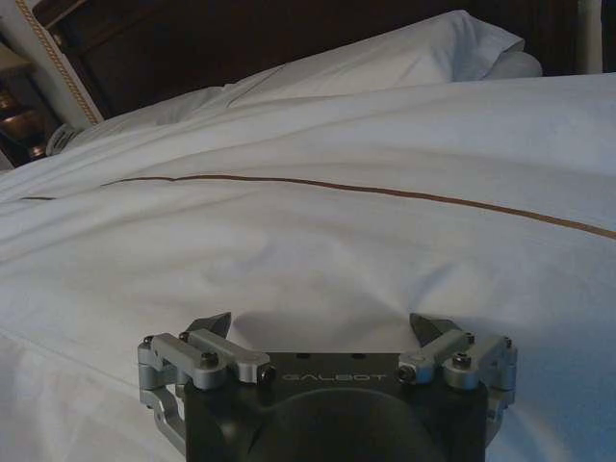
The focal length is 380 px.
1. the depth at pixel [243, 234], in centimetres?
27
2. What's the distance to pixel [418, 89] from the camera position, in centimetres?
37
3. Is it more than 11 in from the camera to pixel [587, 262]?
No
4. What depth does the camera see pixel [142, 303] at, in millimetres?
253
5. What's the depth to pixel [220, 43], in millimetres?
1262
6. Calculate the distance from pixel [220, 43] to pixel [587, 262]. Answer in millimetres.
1319
